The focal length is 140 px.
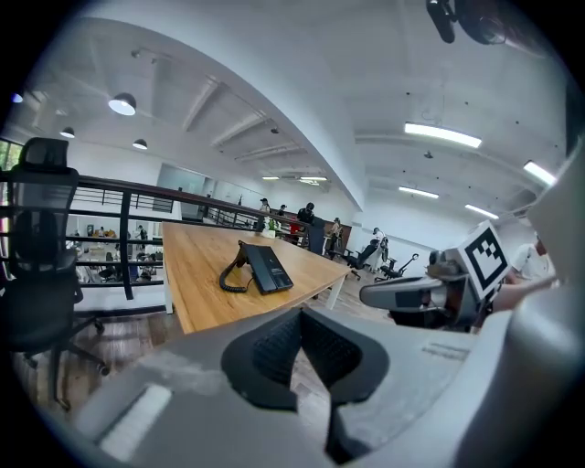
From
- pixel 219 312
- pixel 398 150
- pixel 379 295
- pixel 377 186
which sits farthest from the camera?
pixel 377 186

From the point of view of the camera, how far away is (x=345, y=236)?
545.6 cm

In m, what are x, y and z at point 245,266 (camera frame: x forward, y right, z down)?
(0.529, -0.201, 0.119)

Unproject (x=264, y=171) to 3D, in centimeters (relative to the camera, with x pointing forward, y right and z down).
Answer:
(670.6, -161.1, -343.4)

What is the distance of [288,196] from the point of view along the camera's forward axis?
640.3 cm

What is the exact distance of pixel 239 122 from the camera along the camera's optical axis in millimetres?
3652

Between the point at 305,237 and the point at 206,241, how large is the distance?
2.340 metres

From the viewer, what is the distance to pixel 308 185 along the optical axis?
6.106 metres

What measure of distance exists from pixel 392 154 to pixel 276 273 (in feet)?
14.721

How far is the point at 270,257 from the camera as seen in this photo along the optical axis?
50.0 cm

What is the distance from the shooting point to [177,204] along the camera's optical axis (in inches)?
165.23

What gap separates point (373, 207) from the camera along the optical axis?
16.438ft

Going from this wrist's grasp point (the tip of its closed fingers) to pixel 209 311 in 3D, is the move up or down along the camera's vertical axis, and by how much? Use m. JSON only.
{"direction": "down", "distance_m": 0.106}

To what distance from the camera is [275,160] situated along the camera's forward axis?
223.45 inches

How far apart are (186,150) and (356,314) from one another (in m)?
7.727

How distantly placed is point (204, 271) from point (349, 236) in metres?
5.579

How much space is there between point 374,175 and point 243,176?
5.873 m

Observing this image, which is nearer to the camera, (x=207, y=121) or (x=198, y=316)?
(x=198, y=316)

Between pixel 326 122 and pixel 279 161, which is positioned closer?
pixel 326 122

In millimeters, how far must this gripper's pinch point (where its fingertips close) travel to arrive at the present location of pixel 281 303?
300

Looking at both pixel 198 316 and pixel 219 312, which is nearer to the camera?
pixel 198 316

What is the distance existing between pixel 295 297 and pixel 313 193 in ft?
19.905

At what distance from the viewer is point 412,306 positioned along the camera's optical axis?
113mm

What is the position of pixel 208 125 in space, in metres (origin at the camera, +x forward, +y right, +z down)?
(3.835, -3.255, -4.195)

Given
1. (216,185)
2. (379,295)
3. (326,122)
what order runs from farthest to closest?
(216,185)
(326,122)
(379,295)

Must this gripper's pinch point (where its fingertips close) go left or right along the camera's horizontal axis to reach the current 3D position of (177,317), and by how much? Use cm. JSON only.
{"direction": "left", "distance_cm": 24.2}

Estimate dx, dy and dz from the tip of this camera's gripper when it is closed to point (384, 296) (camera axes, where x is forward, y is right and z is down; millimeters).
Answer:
(26, 95, 16)
